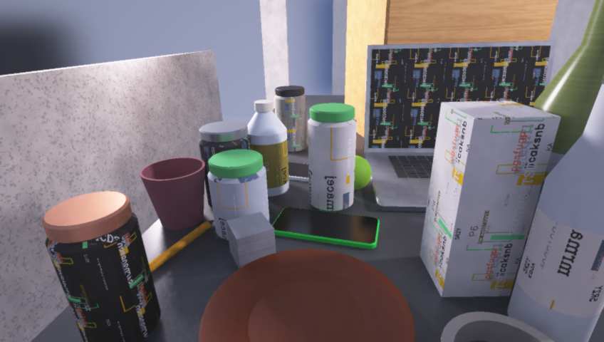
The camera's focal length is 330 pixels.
Depth estimate for the surface at (x=167, y=213), please. (in metres) Leave out the unit.

0.44

Which one is less deep in the scene, the block at (x=251, y=238) or the jar at (x=292, y=115)?

block

Does the surface at (x=577, y=279) fall at a range of less than 0.43 m from the camera? (yes/no)

yes

What's the z-distance of the phone at (x=327, y=227) from the camera? (in metres) Leave out the unit.

0.44

Say the depth of the surface at (x=212, y=124). (in metres) Leave out the unit.

0.50

